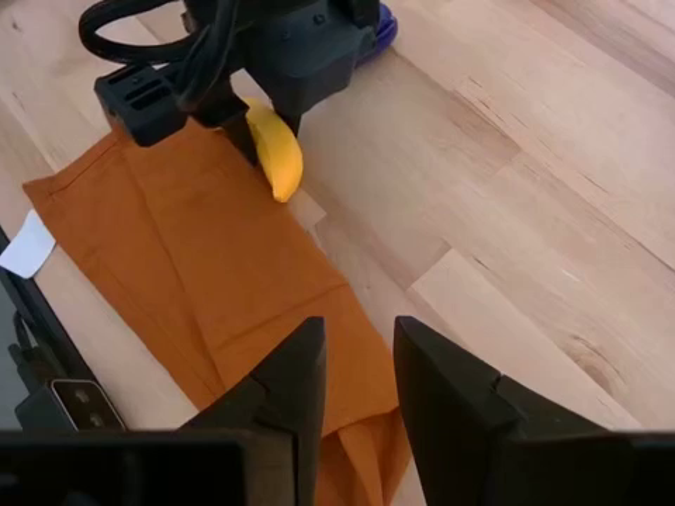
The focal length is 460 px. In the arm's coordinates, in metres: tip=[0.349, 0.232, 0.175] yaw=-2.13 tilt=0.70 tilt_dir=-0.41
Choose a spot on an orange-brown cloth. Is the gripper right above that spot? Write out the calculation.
Orange-brown cloth: at (196, 253)
Spot straight below the gripper: (378, 381)
Error right in the picture ≈ -0.128 m
Error up in the picture ≈ 0.091 m
Picture right, in the arm's axes = (cos(yaw), sin(yaw)) = (cos(-2.13), sin(-2.13)) = (-0.531, -0.848)
Picture up, in the arm's axes = (-sin(yaw), cos(yaw)) = (0.848, -0.531)
Move = error right · picture right + error up · picture up = -0.128 · (-0.531, -0.848) + 0.091 · (0.848, -0.531) = (0.145, 0.060) m
New position = tip + move = (0.349, 0.232) + (0.145, 0.060) = (0.494, 0.292) m
Length of the move = √(0.145² + 0.060²) = 0.157 m
Lined up (within 0.02 m)? 0.157 ≥ 0.02, so no
